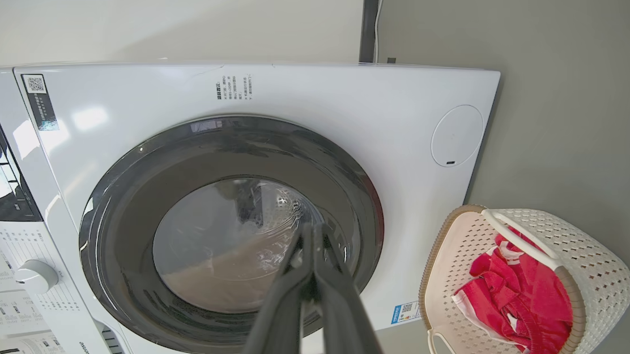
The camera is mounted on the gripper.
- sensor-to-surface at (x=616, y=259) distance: 30.1 cm
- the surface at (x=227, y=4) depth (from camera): 66.9 cm
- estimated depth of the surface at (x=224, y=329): 52.2 cm
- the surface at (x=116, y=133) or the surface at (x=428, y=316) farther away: The surface at (x=428, y=316)
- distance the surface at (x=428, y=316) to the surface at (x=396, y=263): 11.2 cm
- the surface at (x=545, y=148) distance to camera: 39.7 cm
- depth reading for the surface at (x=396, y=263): 55.7 cm
